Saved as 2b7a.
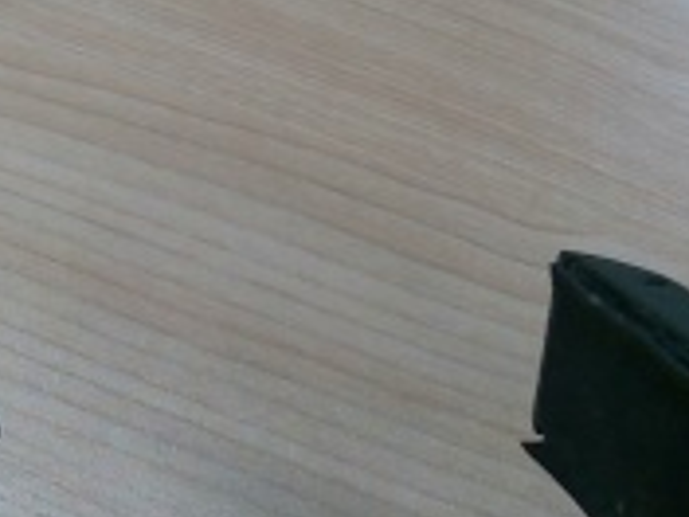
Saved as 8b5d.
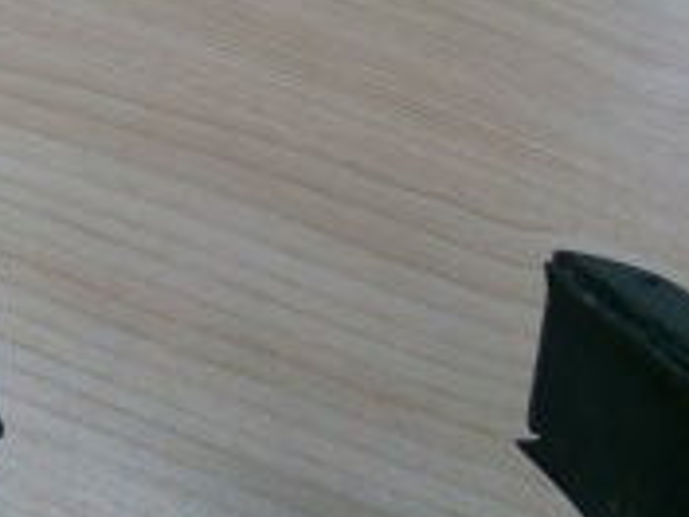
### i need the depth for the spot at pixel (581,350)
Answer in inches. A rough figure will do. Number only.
4

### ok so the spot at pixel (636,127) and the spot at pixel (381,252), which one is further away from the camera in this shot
spot at pixel (636,127)

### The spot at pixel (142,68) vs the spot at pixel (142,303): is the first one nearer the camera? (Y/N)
N.

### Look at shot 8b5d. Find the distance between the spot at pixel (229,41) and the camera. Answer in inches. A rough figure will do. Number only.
8

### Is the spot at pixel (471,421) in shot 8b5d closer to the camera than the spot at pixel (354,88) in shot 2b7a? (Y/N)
Y.

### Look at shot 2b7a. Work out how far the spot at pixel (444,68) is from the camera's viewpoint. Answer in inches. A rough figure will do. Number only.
8

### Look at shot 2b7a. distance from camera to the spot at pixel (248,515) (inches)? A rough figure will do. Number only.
5

